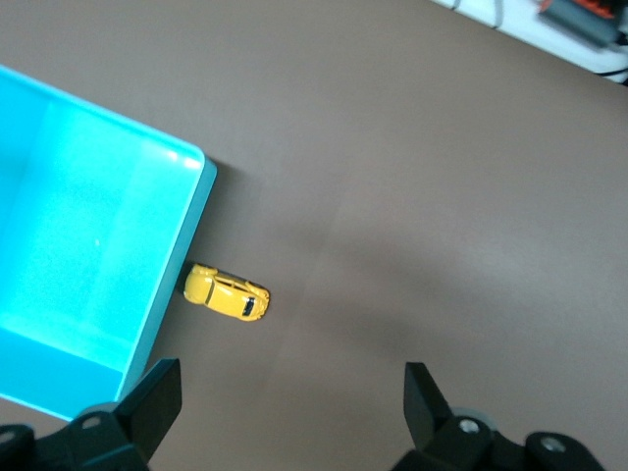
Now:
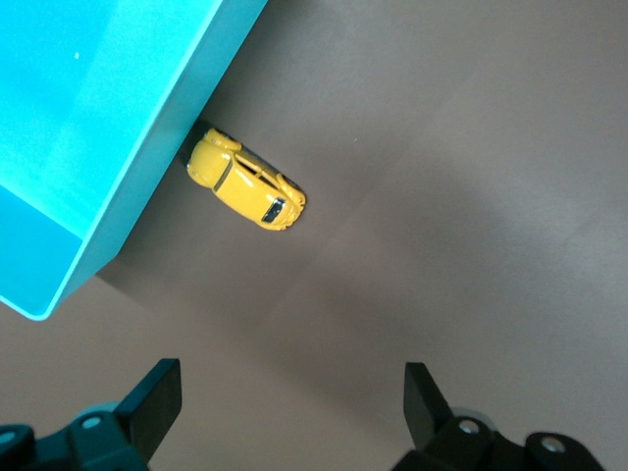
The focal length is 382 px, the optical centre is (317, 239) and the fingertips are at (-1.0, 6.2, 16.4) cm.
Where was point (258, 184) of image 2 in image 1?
[234, 292]
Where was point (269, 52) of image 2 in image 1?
[221, 209]
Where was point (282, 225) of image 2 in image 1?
[257, 315]
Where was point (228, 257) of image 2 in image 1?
[225, 350]
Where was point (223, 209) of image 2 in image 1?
[214, 315]
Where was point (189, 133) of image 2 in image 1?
[181, 271]
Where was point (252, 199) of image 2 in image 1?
[232, 302]
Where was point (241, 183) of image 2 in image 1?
[223, 294]
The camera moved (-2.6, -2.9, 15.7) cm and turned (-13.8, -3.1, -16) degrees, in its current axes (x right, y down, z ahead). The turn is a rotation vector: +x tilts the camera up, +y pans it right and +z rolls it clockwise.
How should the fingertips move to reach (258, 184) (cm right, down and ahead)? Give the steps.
Same point in image 1: (234, 292)
Lens distortion: small
Corrected for the turn = (234, 292) rotated by (13.8, 3.1, 16) degrees = (257, 179)
Shift in y = 179 - 184 = -5 px, too small to triangulate
Depth by eye ≈ 30.8 cm
Right of the camera = (x - centre x) * depth / focal length = (258 - 317) * 30.8 / 382 = -4.8 cm
Down from the camera = (y - centre y) * depth / focal length = (184 - 239) * 30.8 / 382 = -4.4 cm
Offset = (right, down, depth) - fingertips = (-4.8, -4.4, 30.8) - (-1.0, 6.2, 16.4) = (-3.8, -10.6, 14.4) cm
If I closed now, would that point be between the fingertips? no
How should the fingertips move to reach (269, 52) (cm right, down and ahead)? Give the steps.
Same point in image 1: (221, 209)
Lens distortion: small
Corrected for the turn = (221, 209) rotated by (13.8, 3.1, 16) degrees = (263, 91)
Shift in y = 91 - 52 = 39 px
Pixels from centre = 91 - 239 = -148 px
Depth = (focal length * move down - pixels from centre * move ahead) / shift = (382 * (-2.9) - (-148) * 15.7) / 39 = (-1107.8 - (-2323.6)) / 39 = 1215.8 / 39 = 31.2 cm
Right of the camera = (x - centre x) * depth / focal length = (269 - 317) * 31.2 / 382 = -3.9 cm
Down from the camera = (y - centre y) * depth / focal length = (52 - 239) * 31.2 / 382 = -15.3 cm
Offset = (right, down, depth) - fingertips = (-3.9, -15.3, 31.2) - (-1.0, 6.2, 16.4) = (-2.9, -21.5, 14.8) cm
If I closed now, would that point be between the fingertips? no
